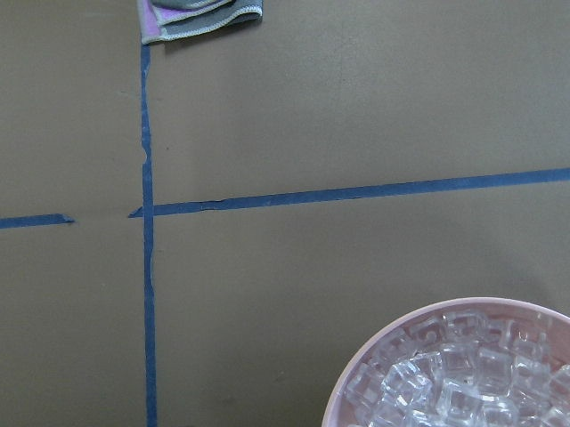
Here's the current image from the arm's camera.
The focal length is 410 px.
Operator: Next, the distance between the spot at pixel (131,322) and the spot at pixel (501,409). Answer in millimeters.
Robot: approximately 304 mm
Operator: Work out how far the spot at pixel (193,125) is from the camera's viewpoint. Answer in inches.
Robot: approximately 15.3 in
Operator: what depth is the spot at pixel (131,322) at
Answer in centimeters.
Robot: approximately 37.6 cm
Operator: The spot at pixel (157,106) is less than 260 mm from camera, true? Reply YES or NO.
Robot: NO
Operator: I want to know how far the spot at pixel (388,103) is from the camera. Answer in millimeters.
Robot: approximately 369 mm
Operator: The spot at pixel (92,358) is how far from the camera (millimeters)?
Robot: approximately 376 mm
